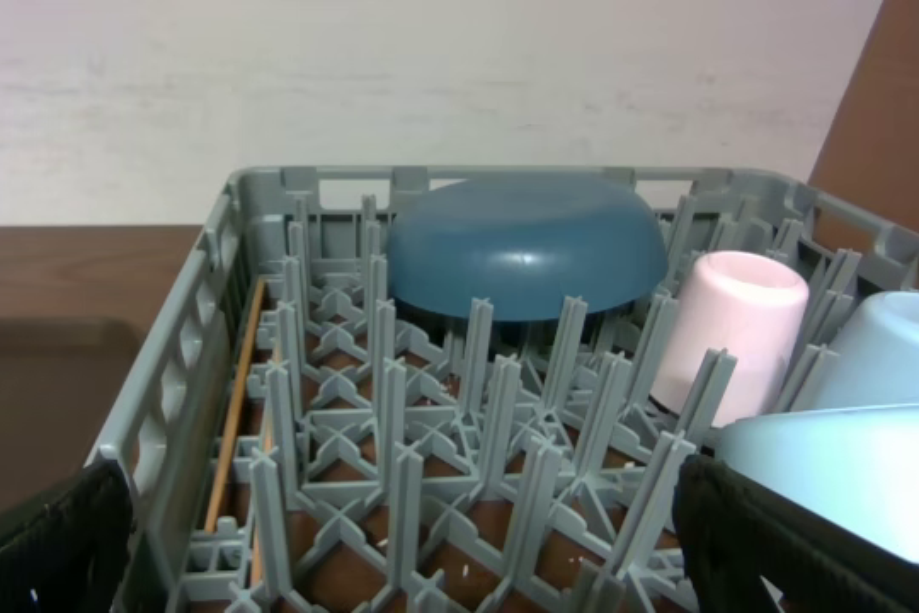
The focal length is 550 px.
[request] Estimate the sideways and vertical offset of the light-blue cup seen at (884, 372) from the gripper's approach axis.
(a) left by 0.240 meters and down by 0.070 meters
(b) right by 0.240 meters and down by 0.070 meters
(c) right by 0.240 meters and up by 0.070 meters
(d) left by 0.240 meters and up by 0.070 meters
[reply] b
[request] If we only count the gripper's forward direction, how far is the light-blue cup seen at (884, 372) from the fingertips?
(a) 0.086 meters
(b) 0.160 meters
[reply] b
